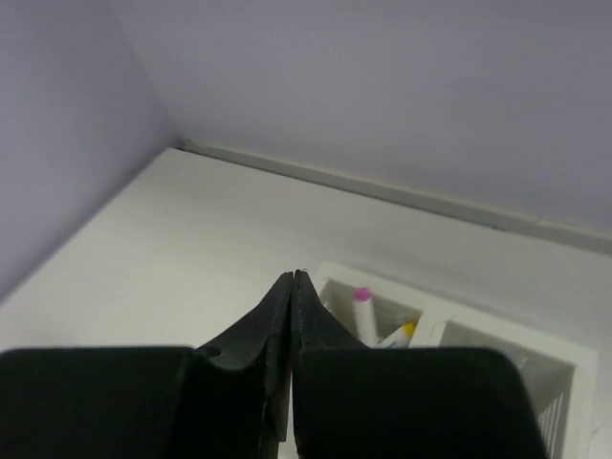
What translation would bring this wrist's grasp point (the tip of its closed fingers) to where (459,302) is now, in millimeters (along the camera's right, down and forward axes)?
(165, 55, 247)

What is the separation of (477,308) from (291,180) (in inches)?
12.60

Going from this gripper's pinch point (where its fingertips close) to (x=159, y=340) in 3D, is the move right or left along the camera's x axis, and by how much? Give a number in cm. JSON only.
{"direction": "left", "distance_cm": 16.7}

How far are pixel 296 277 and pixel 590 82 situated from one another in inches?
13.88

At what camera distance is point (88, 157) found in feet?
1.98

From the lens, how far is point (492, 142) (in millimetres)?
424

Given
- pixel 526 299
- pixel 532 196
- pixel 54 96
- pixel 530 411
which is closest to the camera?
pixel 530 411

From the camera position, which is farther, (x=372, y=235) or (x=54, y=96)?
(x=54, y=96)

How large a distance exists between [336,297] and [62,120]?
1.688ft

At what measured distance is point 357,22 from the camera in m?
0.40

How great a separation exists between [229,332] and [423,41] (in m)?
0.39

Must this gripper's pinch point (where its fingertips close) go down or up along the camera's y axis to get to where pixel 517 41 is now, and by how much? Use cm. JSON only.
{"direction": "up", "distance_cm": 19.1}

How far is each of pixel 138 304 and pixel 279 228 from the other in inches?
8.11

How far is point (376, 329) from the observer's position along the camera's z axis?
30.8 cm

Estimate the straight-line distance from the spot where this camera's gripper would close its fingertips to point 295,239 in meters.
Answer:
0.35

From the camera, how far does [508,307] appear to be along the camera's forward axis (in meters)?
0.38

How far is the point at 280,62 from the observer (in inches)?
19.31

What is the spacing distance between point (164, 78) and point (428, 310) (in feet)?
1.95

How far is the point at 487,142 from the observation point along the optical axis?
16.84 inches

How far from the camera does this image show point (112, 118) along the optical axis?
622mm

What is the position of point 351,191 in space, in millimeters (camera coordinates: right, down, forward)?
(64, -59, 556)

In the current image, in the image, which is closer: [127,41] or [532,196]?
[532,196]

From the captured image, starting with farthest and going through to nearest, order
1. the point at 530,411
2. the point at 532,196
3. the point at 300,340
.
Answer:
the point at 532,196, the point at 300,340, the point at 530,411

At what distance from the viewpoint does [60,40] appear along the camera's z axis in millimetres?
528

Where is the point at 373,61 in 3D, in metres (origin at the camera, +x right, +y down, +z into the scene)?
(0.074, -0.192, 0.424)

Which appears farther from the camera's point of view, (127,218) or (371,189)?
(127,218)

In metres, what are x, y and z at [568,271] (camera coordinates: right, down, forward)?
(0.274, 0.041, 0.394)
